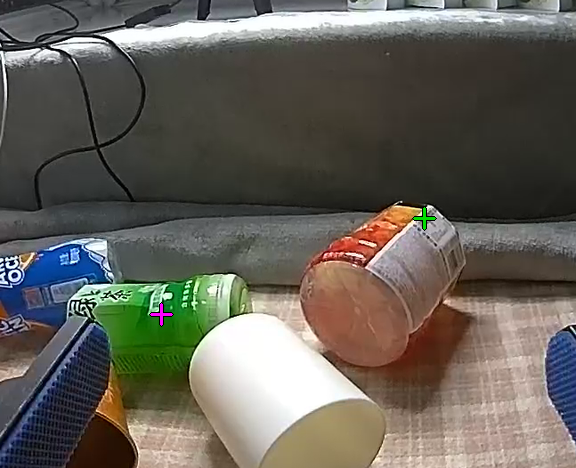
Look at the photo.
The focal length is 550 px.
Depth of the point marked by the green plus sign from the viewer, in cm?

36.2 cm

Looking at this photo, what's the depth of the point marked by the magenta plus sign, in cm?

33.1 cm

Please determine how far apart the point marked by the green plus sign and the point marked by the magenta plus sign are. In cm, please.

18.3 cm

